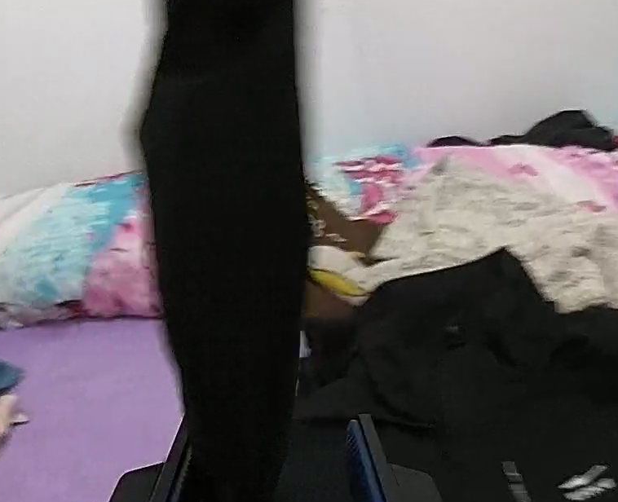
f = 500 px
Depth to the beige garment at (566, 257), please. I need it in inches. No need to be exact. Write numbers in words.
Twenty-one inches.

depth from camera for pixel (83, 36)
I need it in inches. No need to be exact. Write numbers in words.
Forty-three inches.

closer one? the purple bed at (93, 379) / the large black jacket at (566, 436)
The large black jacket.

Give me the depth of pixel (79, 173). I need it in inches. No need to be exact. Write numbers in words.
Forty-six inches.

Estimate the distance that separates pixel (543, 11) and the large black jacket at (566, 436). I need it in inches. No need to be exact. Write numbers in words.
Forty-five inches.

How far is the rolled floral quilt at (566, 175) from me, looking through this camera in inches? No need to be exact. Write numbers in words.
Thirty-seven inches.

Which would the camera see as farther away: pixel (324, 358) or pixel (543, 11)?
Pixel (543, 11).

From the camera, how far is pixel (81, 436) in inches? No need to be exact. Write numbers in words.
Twenty-two inches.

